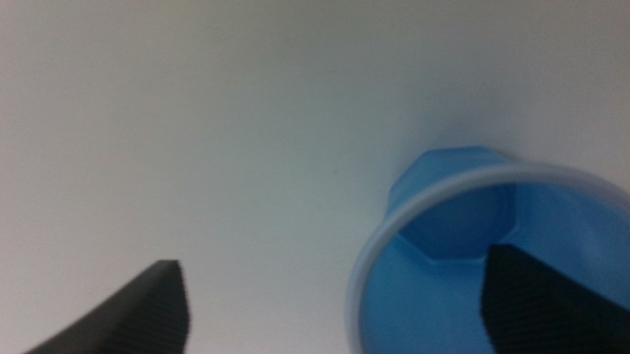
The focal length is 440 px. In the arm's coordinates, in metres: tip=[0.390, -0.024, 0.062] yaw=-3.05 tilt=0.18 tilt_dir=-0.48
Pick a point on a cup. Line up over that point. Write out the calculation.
Cup: pixel (463, 231)
Spot straight below the gripper: (349, 210)
Error right in the picture ≈ 0.042 m
Error up in the picture ≈ -0.008 m
Picture right, in the arm's axes = (cos(yaw), sin(yaw)) = (cos(-3.05), sin(-3.05)) = (-0.996, -0.091)
Picture up, in the arm's axes = (-sin(yaw), cos(yaw)) = (0.091, -0.996)
Move = error right × picture right + error up × picture up = 0.042 × (-0.996, -0.091) + (-0.008) × (0.091, -0.996) = (-0.043, 0.004) m
New position = tip + move = (0.390, -0.024) + (-0.043, 0.004) = (0.347, -0.020) m
Length of the move = √((-0.043)² + 0.004²) = 0.043 m
Lined up already (within 0.02 m)? 0.043 ≥ 0.02, so no
